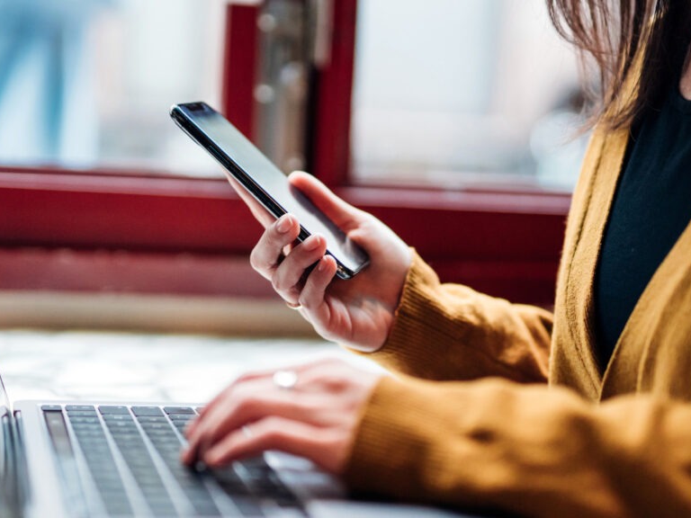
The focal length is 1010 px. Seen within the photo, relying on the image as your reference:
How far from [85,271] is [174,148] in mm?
228

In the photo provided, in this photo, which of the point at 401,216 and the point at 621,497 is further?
the point at 401,216

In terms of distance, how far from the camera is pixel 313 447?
49cm

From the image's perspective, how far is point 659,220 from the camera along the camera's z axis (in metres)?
0.68

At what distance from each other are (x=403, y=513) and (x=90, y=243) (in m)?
0.89

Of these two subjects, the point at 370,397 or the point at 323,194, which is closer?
the point at 370,397

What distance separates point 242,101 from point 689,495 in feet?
3.24

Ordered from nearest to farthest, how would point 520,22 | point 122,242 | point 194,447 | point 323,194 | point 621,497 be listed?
point 621,497 < point 194,447 < point 323,194 < point 122,242 < point 520,22

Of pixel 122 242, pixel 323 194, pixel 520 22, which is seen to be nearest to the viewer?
pixel 323 194

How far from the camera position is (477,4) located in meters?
1.57

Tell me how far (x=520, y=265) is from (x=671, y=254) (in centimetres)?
82

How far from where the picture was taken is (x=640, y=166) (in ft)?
2.46

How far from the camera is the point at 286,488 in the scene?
51 centimetres

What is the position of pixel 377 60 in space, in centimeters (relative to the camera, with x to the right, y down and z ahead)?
(5, -29, 145)

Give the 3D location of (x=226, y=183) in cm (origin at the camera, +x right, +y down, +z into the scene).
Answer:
(-16, -10, 133)

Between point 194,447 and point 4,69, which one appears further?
point 4,69

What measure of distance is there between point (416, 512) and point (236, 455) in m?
0.10

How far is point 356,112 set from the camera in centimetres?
139

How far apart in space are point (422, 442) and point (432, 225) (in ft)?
3.00

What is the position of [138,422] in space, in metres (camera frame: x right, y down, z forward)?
(-0.13, 0.10, 0.65)

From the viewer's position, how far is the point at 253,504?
482 millimetres

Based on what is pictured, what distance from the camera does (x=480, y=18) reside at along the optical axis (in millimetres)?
1603

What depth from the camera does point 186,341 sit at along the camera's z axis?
1.24 m
